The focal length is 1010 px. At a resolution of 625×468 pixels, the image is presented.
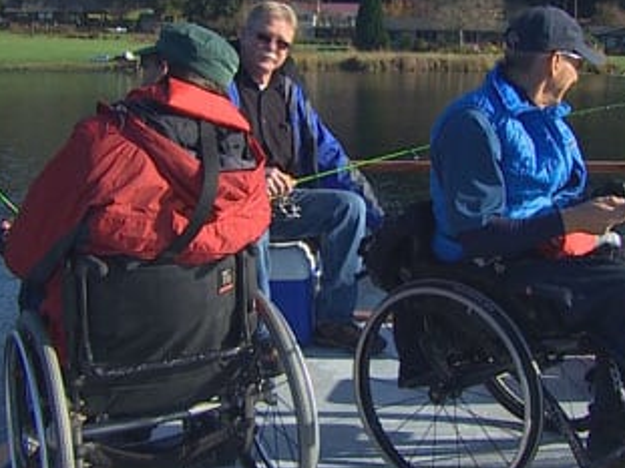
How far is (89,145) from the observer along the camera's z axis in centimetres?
249

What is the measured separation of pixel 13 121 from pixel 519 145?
27346 mm

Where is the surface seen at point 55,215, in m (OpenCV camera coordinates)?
(-0.63, -0.04, 2.48)

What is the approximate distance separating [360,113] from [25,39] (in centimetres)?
4217

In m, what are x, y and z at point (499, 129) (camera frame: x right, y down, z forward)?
(0.54, -0.30, 2.90)

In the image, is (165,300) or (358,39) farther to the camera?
(358,39)

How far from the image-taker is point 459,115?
9.42 feet

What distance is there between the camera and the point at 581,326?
2.81m

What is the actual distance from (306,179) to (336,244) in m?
0.35

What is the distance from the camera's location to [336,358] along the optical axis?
439 cm

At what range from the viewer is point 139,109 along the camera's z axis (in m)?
2.60

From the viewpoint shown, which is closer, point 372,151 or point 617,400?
point 617,400

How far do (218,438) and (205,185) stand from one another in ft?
2.38

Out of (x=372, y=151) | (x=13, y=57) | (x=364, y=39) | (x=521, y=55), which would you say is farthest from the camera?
(x=364, y=39)

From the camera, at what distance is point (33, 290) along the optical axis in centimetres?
269

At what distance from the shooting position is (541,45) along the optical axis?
2.92 meters

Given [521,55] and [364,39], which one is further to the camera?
[364,39]

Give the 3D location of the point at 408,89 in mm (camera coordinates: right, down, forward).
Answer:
(4306, -6454, 45290)

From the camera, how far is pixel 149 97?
103 inches

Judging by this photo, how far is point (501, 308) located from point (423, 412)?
98 cm

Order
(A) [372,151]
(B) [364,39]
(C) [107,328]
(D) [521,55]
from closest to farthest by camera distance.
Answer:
1. (C) [107,328]
2. (D) [521,55]
3. (A) [372,151]
4. (B) [364,39]

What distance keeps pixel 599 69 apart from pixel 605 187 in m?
0.42

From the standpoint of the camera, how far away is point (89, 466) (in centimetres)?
263
